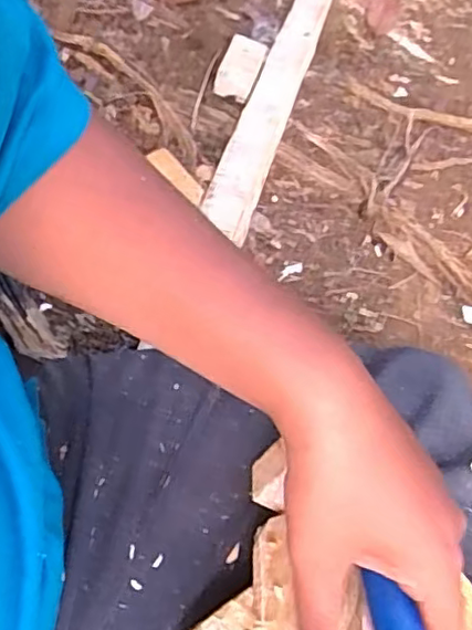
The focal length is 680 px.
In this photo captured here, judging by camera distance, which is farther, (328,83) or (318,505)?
(328,83)

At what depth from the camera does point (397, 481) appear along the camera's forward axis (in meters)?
0.299

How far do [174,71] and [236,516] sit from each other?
2.076ft

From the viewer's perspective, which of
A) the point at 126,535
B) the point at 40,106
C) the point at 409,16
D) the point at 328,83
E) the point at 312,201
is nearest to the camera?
the point at 40,106

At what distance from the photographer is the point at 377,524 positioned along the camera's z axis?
0.300 meters

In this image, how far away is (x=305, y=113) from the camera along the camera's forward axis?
0.943m

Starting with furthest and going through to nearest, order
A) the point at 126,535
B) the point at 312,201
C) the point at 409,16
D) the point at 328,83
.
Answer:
the point at 409,16 → the point at 328,83 → the point at 312,201 → the point at 126,535

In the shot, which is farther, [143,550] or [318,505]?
[143,550]

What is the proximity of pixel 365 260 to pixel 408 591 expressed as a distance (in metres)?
0.566

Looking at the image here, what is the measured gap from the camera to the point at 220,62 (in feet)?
2.928

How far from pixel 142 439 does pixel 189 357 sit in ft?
0.443

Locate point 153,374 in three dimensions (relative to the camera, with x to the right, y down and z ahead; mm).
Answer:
(-58, 42, 473)

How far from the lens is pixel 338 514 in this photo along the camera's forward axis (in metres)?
0.302

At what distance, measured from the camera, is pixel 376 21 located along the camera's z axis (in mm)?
1119

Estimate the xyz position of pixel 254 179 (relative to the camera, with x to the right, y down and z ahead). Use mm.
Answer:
(21, -158, 823)

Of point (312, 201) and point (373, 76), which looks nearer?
point (312, 201)

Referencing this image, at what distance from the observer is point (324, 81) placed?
993mm

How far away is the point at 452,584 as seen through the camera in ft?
1.008

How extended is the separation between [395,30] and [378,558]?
1007mm

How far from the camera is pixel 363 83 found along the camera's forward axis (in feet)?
3.329

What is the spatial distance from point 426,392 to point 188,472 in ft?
0.658

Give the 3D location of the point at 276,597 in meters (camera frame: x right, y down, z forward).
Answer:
(0.022, 0.155, 0.361)

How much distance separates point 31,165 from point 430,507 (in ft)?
0.757
